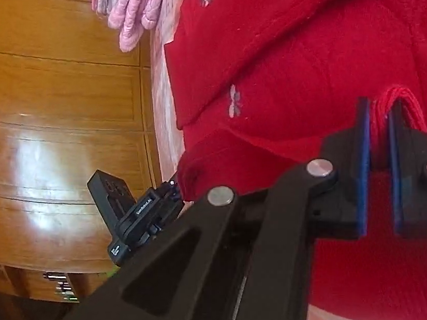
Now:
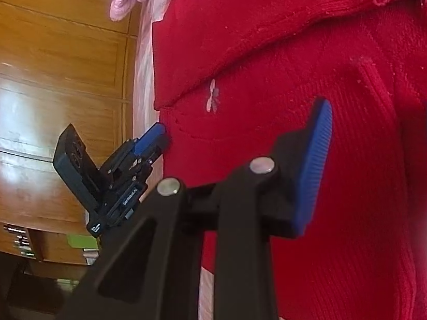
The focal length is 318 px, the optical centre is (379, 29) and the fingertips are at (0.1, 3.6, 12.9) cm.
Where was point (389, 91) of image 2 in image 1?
[409, 54]
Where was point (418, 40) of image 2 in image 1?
out of view
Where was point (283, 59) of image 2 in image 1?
[300, 46]
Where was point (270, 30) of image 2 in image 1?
[283, 19]
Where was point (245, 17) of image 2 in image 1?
[256, 14]
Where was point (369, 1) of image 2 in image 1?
out of view
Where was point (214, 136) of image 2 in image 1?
[241, 140]
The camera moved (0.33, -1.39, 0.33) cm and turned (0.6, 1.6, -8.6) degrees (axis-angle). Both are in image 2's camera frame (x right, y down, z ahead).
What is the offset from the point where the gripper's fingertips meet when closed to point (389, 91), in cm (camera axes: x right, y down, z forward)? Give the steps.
In image 1: (409, 54)
Lens distortion: small
Without the rotation = (409, 54) rotated by (-0.6, -1.6, 8.6) degrees = (396, 61)
Disparity in y = 61 − 91 = -30 px
Pixels from centre = 61 − 29 = 32 px
Depth = (focal length × move down − pixels from centre × move ahead) ÷ disparity = (318 × (-1.39) − 32 × 0.33) ÷ (-30) = (-442.02 − 10.56) ÷ (-30) = -452.58 ÷ (-30) = 15.1 cm
Right of the camera = (x − centre x) × depth ÷ focal length = (389 − 379) × 15.1 ÷ 318 = 0.5 cm
Down from the camera = (y − centre y) × depth ÷ focal length = (91 − 29) × 15.1 ÷ 318 = 2.9 cm
Offset = (right, down, depth) − fingertips = (0.5, 2.9, 15.1) − (0.1, 3.6, 12.9) = (0.4, -0.7, 2.2) cm
Would the fingertips close on that exact spot? no
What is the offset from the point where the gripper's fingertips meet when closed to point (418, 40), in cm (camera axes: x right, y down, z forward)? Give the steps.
In image 1: out of view, so can't triangulate
Depth by eye ≈ 14.3 cm
Right of the camera = (x − centre x) × depth ÷ focal length = (418 − 379) × 14.3 ÷ 318 = 1.8 cm
Down from the camera = (y − centre y) × depth ÷ focal length = (40 − 29) × 14.3 ÷ 318 = 0.5 cm
Offset = (right, down, depth) − fingertips = (1.8, 0.5, 14.3) − (0.1, 3.6, 12.9) = (1.7, -3.1, 1.4) cm
Would the fingertips close on that exact spot? no
